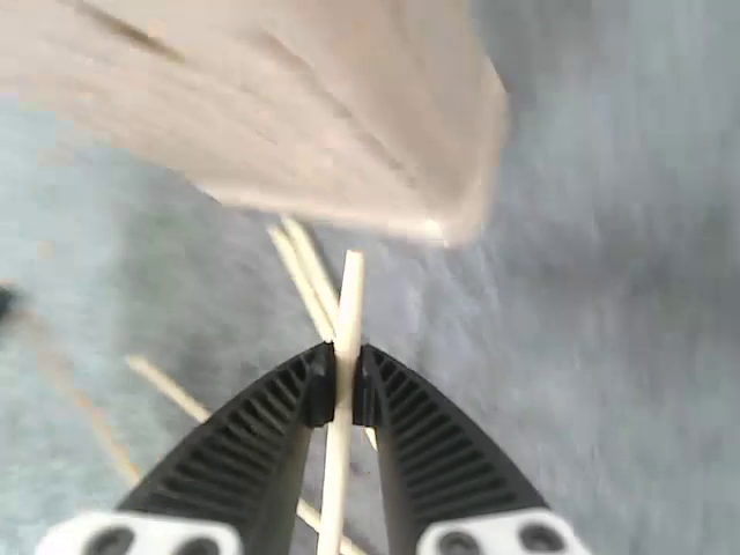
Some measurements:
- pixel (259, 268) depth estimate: 9.5 inches
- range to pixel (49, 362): 10.8 inches
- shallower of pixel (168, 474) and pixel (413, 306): pixel (168, 474)
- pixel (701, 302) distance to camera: 7.1 inches
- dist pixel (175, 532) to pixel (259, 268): 6.9 inches
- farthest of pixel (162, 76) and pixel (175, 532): pixel (162, 76)
